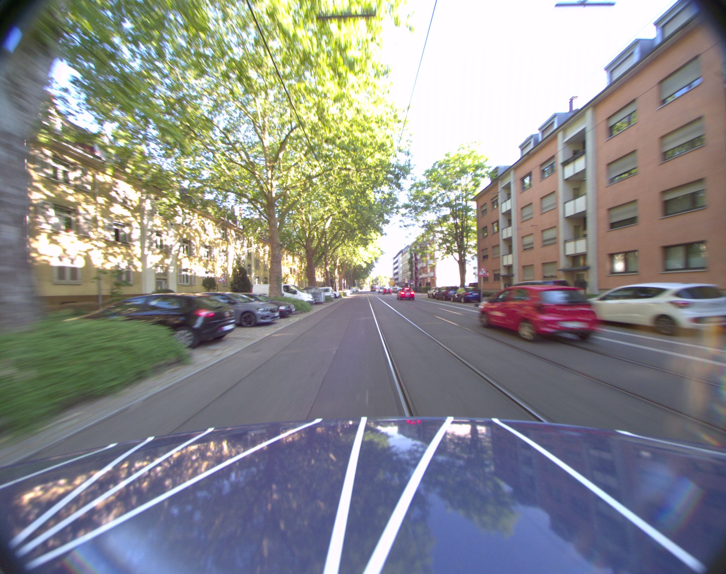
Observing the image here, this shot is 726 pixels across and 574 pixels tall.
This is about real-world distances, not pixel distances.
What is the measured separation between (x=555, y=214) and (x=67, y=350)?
27.1 m

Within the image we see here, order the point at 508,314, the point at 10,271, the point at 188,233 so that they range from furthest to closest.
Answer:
the point at 188,233 → the point at 508,314 → the point at 10,271

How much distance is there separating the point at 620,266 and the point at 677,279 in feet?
11.4

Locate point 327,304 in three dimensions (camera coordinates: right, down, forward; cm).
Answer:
(-387, 149, 2674)

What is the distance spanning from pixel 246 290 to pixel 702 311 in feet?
110

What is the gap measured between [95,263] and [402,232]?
32.3 m

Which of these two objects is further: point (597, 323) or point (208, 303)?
point (208, 303)

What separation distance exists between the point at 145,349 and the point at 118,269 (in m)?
19.3

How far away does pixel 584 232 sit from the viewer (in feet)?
63.8

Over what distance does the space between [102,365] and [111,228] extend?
2004 centimetres

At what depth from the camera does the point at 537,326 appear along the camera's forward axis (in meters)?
6.13

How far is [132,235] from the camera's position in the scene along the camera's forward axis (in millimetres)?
19433

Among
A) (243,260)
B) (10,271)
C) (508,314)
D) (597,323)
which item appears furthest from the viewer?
(243,260)

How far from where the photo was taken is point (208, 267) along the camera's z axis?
28.9 metres

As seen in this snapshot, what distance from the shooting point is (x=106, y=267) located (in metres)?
17.4

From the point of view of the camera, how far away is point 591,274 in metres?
17.3

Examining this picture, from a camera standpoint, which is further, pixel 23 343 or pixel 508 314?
pixel 508 314

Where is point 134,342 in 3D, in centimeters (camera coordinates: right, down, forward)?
(-432, 99, 480)

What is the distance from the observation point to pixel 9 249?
3823 millimetres

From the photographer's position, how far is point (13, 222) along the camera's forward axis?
388 cm

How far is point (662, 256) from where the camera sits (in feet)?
44.2

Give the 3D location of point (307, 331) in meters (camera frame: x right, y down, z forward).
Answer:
(-2.32, 1.70, 10.38)
